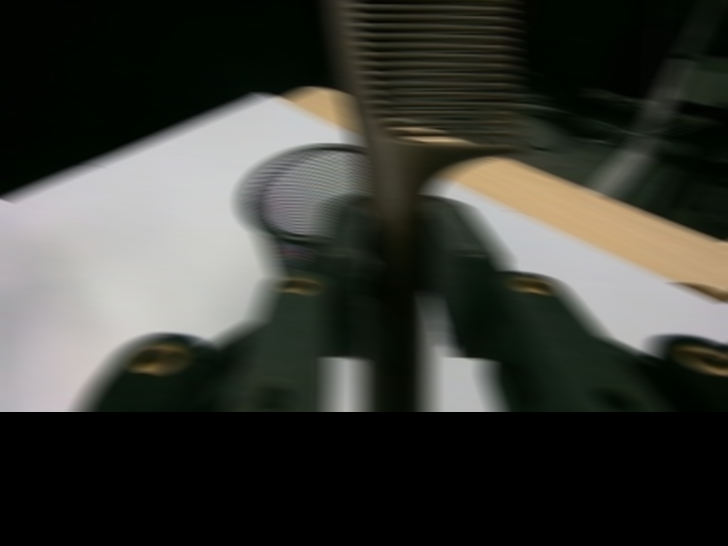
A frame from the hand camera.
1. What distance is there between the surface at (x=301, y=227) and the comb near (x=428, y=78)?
19.0 centimeters
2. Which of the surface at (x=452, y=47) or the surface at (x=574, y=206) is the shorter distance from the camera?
The surface at (x=452, y=47)
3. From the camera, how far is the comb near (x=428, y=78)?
9.7 centimeters
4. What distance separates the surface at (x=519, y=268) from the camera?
28.3 centimeters
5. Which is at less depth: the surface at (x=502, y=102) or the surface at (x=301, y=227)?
The surface at (x=502, y=102)
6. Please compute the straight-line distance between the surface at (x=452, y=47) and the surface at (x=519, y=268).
22.7 centimeters
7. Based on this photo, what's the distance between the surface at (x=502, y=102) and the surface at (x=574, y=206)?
31.0 centimeters
